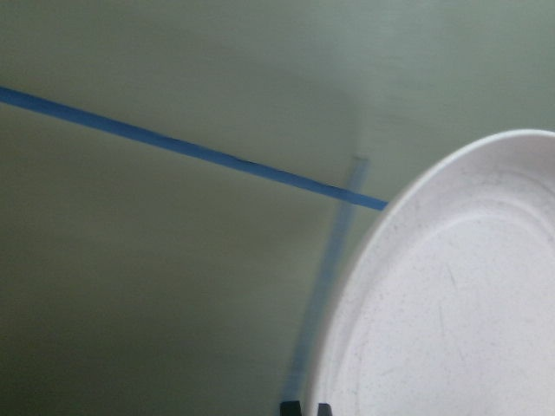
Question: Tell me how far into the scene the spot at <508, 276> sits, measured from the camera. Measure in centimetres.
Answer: about 20.7 cm

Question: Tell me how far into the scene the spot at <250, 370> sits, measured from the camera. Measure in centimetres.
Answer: about 33.8 cm

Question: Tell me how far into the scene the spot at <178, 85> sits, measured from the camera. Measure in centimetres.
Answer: about 29.4 cm

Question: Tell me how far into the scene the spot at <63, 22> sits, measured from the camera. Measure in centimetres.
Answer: about 26.5 cm

